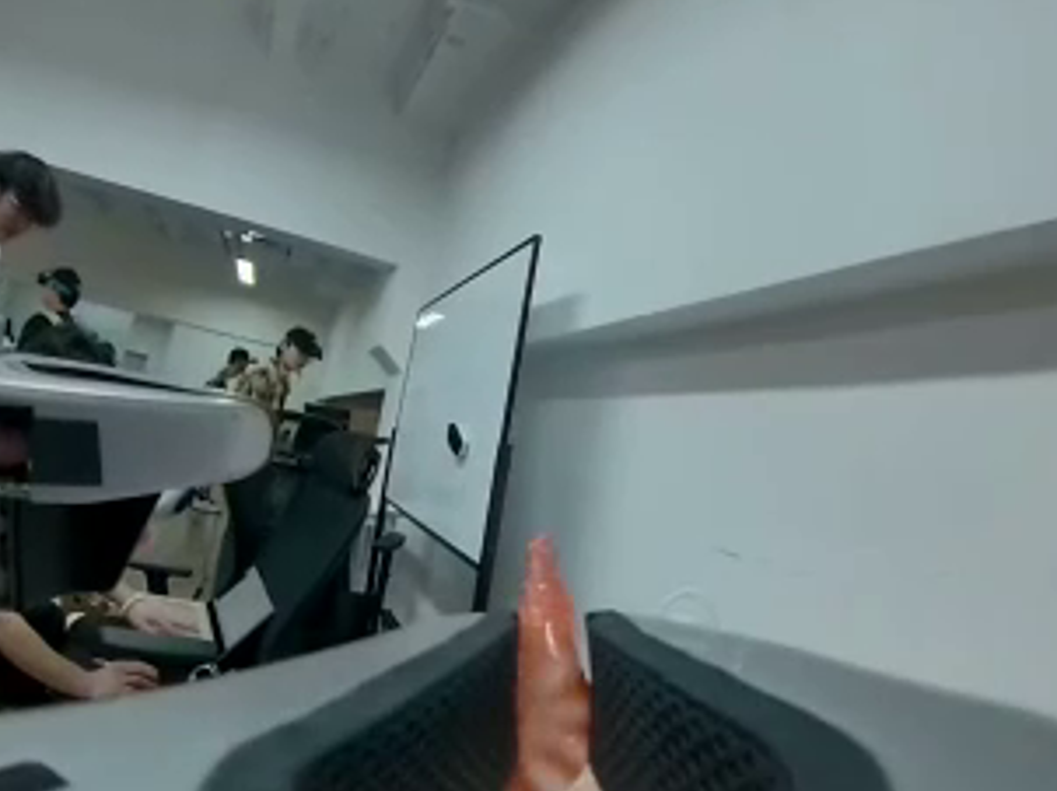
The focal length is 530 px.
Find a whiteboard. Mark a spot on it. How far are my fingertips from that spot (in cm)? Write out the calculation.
Where the fingertips would meet: at (520, 608), depth ≈ 10.7 cm
Whiteboard: at (463, 355), depth ≈ 171.8 cm
Forward = object depth − fingertip depth = 171.8 − 10.7 = 161.1 cm
Right of the fingertips ≈ -28.6 cm
Down from the fingertips ≈ -7.0 cm
Straight-line distance = √(forward² + right² + down²) = √(161.1² + (-28.6)² + (-7.0)²) = 163.8 cm
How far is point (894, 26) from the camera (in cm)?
70.7
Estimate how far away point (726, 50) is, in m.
1.089
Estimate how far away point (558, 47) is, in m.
2.042
